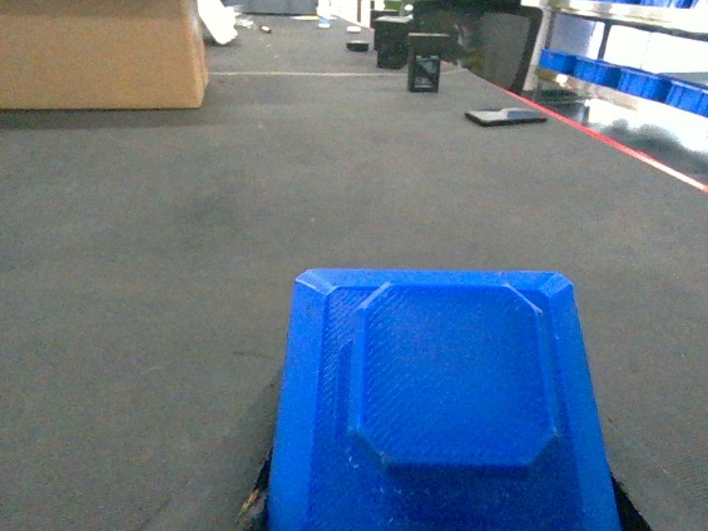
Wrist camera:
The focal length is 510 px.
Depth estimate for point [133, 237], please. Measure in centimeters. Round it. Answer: The camera is 59 cm from point [133, 237].
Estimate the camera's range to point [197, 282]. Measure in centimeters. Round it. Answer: The camera is 51 cm from point [197, 282].
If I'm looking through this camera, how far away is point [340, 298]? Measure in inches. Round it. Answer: I'd say 3 in.
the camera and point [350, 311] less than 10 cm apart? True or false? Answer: True.
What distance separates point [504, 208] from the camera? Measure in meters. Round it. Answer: Approximately 0.68 m.
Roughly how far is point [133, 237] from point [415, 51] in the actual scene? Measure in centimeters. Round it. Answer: approx 88 cm
